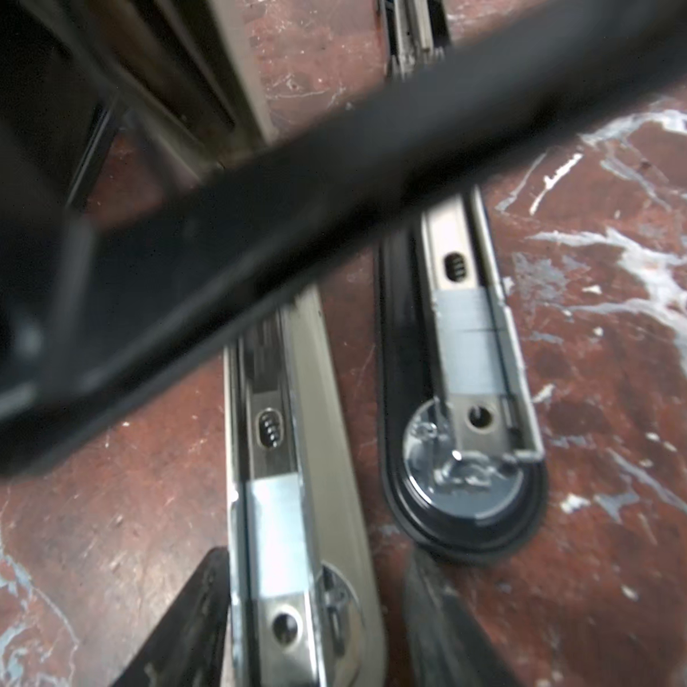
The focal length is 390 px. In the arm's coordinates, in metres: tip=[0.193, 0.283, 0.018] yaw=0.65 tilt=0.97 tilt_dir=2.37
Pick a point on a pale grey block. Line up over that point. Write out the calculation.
Pale grey block: at (468, 339)
Going straight down, the gripper lands at: (308, 567)
Error right in the image ≈ 0.042 m
Error up in the image ≈ 0.042 m
Image right, in the arm's axes = (cos(yaw), sin(yaw)) = (cos(0.65), sin(0.65)) = (0.796, 0.605)
Image up, in the arm's axes = (-sin(yaw), cos(yaw)) = (-0.605, 0.796)
Move = error right · image right + error up · image up = 0.042 · (0.796, 0.605) + 0.042 · (-0.605, 0.796) = (0.008, 0.059) m
Goal = tip + move = (0.193, 0.283) + (0.008, 0.059) = (0.201, 0.342) m
Length of the move = √(0.008² + 0.059²) = 0.060 m
Already lined up (within 0.02 m)? 0.060 ≥ 0.02, so no
